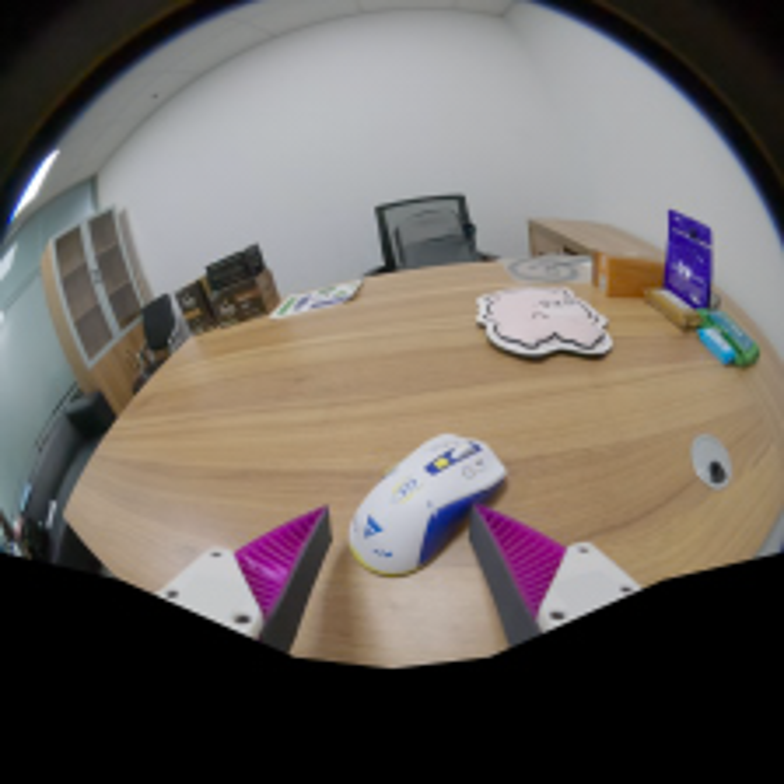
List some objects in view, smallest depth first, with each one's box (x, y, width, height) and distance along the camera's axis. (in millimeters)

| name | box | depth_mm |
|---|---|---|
| white computer mouse | [350, 434, 158, 140] | 174 |
| pink cat-shaped mouse pad | [476, 287, 136, 70] | 385 |
| orange cardboard box | [592, 252, 73, 46] | 397 |
| colorful paper sheet | [270, 280, 94, 38] | 659 |
| dark brown box | [210, 280, 56, 46] | 667 |
| dark brown box | [175, 280, 42, 56] | 674 |
| wooden cabinet | [528, 220, 137, 42] | 1086 |
| black mesh office chair | [368, 196, 126, 80] | 1187 |
| black mesh office chair | [140, 294, 38, 88] | 1969 |

